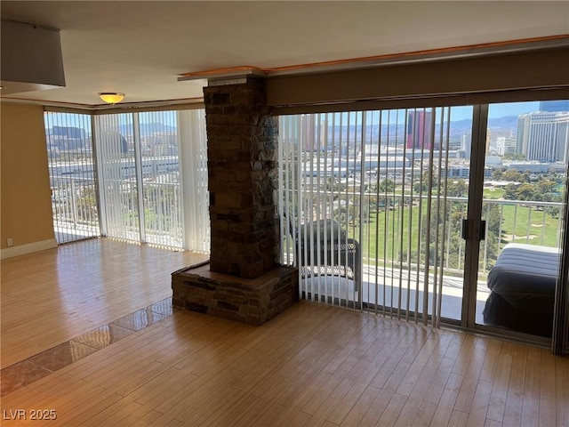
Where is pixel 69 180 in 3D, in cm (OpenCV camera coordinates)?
(-357, -55, 695)

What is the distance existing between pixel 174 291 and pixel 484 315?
2.92m

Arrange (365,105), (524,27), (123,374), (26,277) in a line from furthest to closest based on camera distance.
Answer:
(26,277) → (365,105) → (123,374) → (524,27)

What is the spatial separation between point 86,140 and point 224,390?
5.76 metres

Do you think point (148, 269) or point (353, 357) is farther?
point (148, 269)

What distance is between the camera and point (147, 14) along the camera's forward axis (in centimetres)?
213

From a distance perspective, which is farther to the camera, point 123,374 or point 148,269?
point 148,269

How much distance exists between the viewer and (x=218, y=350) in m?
3.36

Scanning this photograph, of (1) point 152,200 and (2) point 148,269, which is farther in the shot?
(1) point 152,200

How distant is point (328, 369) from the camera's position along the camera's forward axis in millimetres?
3066

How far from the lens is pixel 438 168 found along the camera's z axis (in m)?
3.44

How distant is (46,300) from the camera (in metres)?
4.50

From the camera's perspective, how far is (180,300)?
422 cm

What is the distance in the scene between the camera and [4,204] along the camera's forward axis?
605 cm

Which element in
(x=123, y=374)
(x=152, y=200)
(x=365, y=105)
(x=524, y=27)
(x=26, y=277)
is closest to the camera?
(x=524, y=27)

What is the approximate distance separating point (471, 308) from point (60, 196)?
6.31m

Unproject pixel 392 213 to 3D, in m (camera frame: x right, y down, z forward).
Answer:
(0.97, 0.00, 3.74)

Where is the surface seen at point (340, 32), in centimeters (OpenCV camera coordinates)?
(34, -108, 248)

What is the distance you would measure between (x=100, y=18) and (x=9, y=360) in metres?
2.70

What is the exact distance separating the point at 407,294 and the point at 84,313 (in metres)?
3.12

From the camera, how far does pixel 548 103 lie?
3.08 meters

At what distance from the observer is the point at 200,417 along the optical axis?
254 centimetres

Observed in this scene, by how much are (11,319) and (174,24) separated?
3.36m
